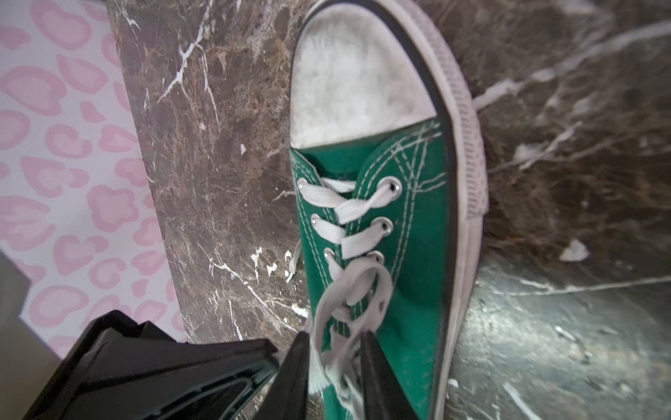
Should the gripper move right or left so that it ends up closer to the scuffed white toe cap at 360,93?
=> Right.
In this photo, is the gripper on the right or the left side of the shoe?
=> Left.
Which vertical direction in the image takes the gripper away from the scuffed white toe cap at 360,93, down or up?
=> Down.
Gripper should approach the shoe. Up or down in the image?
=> Up.
